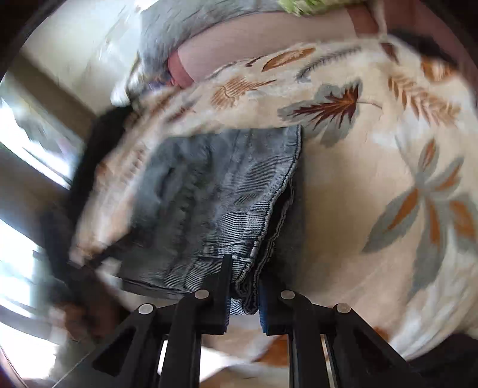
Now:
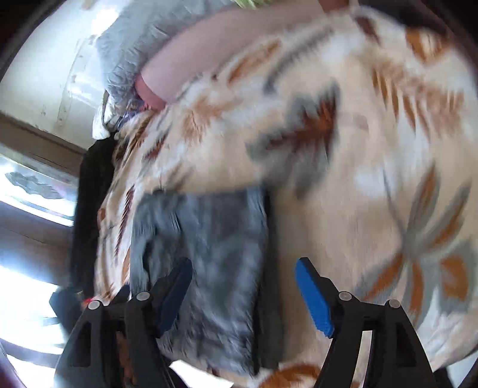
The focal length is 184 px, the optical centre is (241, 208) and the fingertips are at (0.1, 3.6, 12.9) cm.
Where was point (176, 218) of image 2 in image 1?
[205, 145]
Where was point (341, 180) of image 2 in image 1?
[361, 136]
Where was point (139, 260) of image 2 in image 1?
[152, 190]
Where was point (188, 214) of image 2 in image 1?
[223, 142]
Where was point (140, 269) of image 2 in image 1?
[153, 198]
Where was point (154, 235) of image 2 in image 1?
[176, 163]
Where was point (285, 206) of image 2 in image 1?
[312, 150]
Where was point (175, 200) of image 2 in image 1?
[205, 135]
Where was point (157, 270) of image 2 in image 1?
[176, 190]
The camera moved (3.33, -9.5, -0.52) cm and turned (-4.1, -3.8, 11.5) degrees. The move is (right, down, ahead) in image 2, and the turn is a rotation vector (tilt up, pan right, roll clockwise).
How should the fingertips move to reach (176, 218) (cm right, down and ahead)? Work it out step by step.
Match in image 1: (205, 145)
Lens distortion: small
Without the rotation = (205, 145) rotated by (4.1, 3.8, -11.5) degrees = (203, 138)
Parallax in y = 138 - 218 = -80 px
Pixels from centre = 138 - 208 = -70 px
Depth = (focal length × move down - pixels from centre × move ahead) / parallax = (184 × (-9.5) - (-70) × (-0.52)) / (-80) = (-1748 - 36.4) / (-80) = -1784.4 / (-80) = 22.3 cm
Right of the camera ≈ -8.3 cm
Down from the camera ≈ 1.2 cm
From the fingertips = (right, down, depth) - fingertips = (-8.3, 1.2, 22.3) - (0.1, 3.6, 12.9) = (-8.4, -2.4, 9.4) cm
Is that point where the fingertips would close? no
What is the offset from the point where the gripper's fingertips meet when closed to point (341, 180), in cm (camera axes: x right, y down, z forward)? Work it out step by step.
Match in image 1: (361, 136)
Lens distortion: too large to triangulate
Estimated depth ≈ 15.6 cm
Right of the camera ≈ 9.7 cm
Down from the camera ≈ -2.7 cm
From the fingertips = (right, down, depth) - fingertips = (9.7, -2.7, 15.6) - (0.1, 3.6, 12.9) = (9.6, -6.3, 2.7) cm
Is that point where the fingertips would close? no
